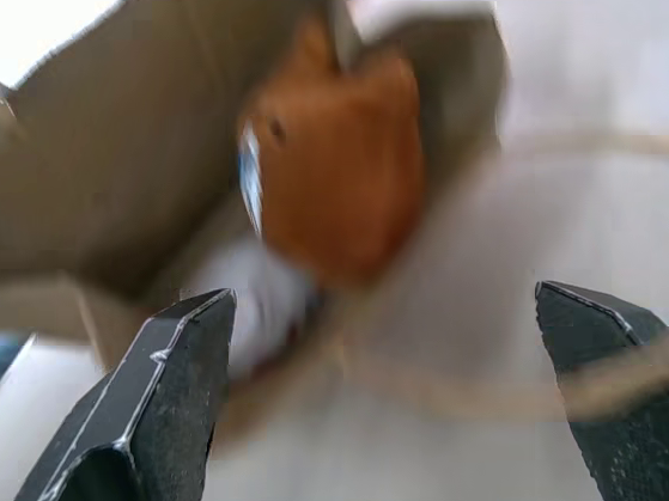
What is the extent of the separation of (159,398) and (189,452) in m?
0.01

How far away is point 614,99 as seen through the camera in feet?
0.62

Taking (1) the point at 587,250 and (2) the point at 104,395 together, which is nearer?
(2) the point at 104,395

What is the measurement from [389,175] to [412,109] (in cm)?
2.4

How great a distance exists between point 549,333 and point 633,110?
0.13 metres

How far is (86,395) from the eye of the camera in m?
0.06

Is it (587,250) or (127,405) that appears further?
(587,250)

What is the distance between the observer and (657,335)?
2.75 inches

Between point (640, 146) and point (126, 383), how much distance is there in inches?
7.36

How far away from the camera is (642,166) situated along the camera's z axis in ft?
0.55

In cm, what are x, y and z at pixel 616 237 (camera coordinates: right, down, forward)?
(9.6, -0.4, 15.9)

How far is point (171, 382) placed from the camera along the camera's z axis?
2.60 inches

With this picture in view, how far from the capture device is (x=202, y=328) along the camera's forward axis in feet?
0.27

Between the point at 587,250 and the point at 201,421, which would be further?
the point at 587,250

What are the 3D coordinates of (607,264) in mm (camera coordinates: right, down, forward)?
(91, 5, 155)

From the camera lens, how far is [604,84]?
19.7cm

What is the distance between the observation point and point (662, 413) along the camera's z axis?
6.3 cm

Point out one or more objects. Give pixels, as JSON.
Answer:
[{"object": "bear", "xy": [344, 166]}]
